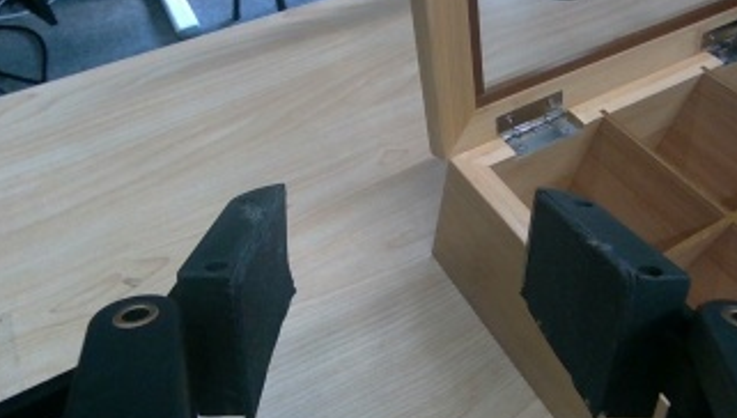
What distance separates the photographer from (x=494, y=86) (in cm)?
21.4

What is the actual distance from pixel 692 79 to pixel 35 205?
1.206 feet

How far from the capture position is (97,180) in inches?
11.97

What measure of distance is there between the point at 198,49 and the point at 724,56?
0.348 meters

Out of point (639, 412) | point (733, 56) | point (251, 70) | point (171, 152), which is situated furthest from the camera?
point (251, 70)

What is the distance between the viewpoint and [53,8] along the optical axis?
1.544m

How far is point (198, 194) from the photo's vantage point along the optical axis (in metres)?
0.297

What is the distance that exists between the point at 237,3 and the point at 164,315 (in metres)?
1.560

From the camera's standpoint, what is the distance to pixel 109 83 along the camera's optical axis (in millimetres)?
363

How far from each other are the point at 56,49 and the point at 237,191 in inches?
57.34

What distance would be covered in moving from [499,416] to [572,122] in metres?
0.136

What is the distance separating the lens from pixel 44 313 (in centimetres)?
25.0

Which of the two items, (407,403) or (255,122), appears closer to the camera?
(407,403)

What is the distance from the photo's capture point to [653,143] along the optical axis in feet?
0.917

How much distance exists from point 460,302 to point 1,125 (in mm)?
326

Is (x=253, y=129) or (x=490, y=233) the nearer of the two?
(x=490, y=233)

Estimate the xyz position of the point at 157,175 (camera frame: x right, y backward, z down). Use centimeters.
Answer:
(-13.1, -30.7, -2.1)

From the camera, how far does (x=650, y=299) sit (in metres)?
0.072

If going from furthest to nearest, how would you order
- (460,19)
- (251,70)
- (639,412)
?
(251,70) > (460,19) > (639,412)

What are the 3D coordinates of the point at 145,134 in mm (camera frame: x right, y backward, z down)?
(-148, -330, -50)

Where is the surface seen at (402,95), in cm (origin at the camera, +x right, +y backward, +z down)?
(2.4, -35.3, -8.0)

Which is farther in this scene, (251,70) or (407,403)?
(251,70)

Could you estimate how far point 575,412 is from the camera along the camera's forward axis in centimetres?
20.1
